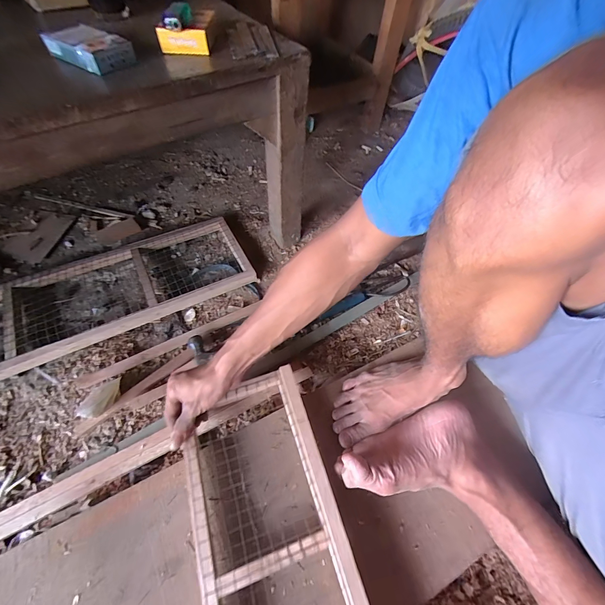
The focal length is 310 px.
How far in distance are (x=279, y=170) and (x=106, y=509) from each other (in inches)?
22.15

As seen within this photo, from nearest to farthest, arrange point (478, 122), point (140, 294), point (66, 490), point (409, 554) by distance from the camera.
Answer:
point (478, 122) → point (409, 554) → point (66, 490) → point (140, 294)

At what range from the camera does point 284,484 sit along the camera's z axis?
0.420 metres

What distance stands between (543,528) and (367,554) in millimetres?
205

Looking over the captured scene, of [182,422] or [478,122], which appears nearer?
[478,122]

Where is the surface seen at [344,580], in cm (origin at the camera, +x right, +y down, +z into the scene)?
(4.6, 30.8, 34.1)

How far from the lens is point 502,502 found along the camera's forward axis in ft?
1.214

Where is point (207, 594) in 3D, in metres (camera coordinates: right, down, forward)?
(-0.099, 0.304, 0.320)

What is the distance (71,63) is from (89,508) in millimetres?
552

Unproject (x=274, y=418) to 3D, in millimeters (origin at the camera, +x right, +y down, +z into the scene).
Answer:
(-42, 175, 465)

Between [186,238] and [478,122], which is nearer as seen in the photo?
[478,122]

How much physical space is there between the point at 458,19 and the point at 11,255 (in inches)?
43.72

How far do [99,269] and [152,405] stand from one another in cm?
32.0

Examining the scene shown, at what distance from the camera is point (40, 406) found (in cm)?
50.3

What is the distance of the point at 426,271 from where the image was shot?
0.243 m

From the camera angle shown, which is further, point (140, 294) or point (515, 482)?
point (140, 294)

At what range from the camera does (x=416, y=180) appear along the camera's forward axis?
0.268 meters

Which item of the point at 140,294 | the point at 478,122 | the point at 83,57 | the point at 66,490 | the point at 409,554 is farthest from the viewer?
the point at 140,294

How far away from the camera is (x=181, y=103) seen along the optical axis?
36.9 cm

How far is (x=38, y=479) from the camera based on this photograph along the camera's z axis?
17.27 inches

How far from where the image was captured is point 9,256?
0.640m

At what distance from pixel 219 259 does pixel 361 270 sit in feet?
1.361

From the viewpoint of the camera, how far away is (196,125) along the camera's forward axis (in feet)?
1.322
